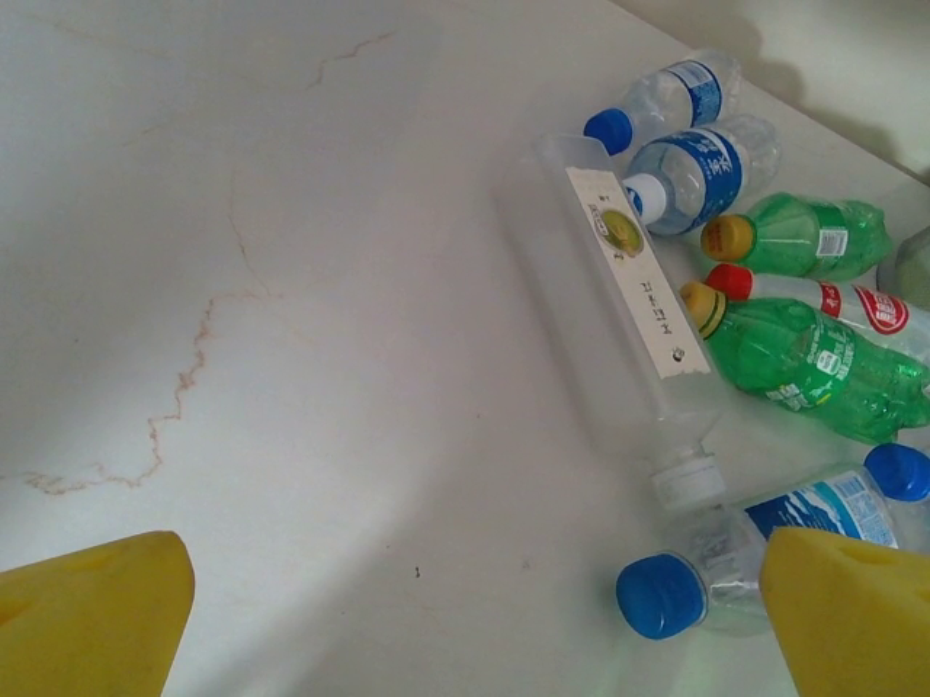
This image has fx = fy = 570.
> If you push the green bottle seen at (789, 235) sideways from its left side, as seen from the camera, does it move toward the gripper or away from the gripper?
Away from the gripper
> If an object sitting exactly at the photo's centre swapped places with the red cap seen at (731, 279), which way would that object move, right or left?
Right
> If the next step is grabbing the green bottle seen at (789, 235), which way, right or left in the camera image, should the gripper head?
Right
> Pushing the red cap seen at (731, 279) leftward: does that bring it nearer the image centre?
Yes
